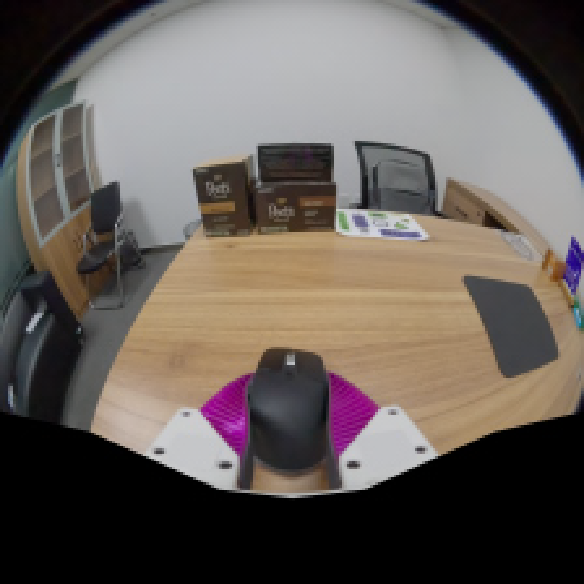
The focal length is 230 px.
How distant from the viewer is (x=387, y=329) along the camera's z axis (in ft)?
0.813

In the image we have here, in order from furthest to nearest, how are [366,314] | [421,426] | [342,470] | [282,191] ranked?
[282,191] → [366,314] → [421,426] → [342,470]

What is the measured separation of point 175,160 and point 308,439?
1.871 m

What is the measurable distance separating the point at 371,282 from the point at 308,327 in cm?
12.0

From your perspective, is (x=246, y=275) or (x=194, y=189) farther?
(x=194, y=189)

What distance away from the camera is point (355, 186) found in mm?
1492

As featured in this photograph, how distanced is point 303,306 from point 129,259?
6.871ft

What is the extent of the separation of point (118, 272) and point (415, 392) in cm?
182.4

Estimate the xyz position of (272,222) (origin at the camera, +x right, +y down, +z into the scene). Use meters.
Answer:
(-0.037, -0.126, 0.412)

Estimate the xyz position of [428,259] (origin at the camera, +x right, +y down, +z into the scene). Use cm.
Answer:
(24.5, -5.6, 35.5)

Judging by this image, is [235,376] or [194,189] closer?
[235,376]

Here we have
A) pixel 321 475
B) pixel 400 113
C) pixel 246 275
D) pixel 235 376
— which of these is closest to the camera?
pixel 321 475

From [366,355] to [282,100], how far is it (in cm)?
159.4

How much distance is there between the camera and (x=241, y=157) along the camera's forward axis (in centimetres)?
35.7

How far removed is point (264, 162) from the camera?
351 mm

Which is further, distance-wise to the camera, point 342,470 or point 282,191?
point 282,191

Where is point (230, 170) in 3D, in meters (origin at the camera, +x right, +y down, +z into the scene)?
(-0.104, -0.203, 0.339)

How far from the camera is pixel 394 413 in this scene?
9.2 centimetres

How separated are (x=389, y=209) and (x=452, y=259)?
1.701 feet

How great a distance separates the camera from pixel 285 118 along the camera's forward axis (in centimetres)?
119.2

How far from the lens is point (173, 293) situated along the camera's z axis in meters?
0.311

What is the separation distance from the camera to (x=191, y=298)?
300 mm

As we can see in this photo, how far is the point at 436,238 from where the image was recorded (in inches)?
16.37
